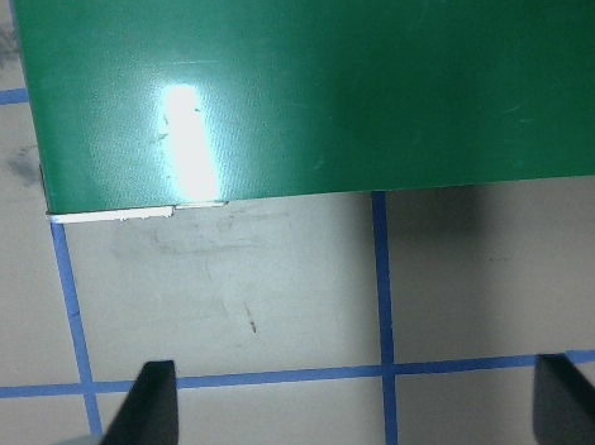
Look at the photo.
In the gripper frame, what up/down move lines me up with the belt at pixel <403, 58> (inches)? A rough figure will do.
Move the gripper 4 inches up.
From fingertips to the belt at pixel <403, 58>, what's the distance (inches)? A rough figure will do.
Distance is 9 inches.
